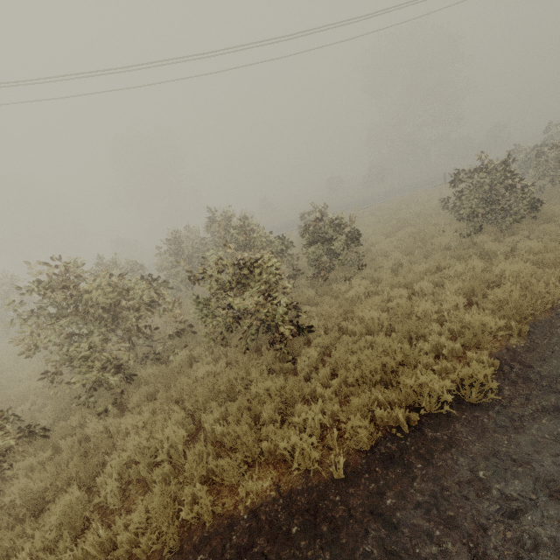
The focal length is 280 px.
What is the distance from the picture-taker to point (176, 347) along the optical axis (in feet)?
27.7

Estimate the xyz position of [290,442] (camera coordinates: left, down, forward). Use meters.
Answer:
(-0.15, 2.39, 4.13)

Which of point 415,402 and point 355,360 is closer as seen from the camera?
point 415,402

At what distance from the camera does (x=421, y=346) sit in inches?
226

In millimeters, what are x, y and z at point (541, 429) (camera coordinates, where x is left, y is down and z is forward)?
(-3627, 2072, 3889)

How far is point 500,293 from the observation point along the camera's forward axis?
6109 mm

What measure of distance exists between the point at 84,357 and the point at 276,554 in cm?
541

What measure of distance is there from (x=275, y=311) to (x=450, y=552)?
4385 millimetres

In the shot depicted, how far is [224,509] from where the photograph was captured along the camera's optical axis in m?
4.00

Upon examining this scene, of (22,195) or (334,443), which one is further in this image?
(22,195)

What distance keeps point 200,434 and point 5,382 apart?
332 inches

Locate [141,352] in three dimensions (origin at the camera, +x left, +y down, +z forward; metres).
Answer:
(4.59, 2.39, 9.27)

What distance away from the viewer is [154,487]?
4.51 meters

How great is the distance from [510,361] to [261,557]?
5066mm

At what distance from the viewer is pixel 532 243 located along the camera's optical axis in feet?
26.2

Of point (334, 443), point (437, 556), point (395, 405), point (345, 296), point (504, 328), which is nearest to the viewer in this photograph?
point (437, 556)

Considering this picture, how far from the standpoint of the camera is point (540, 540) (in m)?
2.90

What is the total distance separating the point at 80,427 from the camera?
22.1 feet

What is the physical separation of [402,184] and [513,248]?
26975 millimetres

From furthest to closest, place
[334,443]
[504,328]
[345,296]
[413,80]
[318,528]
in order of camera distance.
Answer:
[413,80] → [345,296] → [504,328] → [334,443] → [318,528]

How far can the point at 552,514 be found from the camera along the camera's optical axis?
3.05m

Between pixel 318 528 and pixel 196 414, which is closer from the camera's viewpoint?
pixel 318 528

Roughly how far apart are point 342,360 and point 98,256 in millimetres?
12808
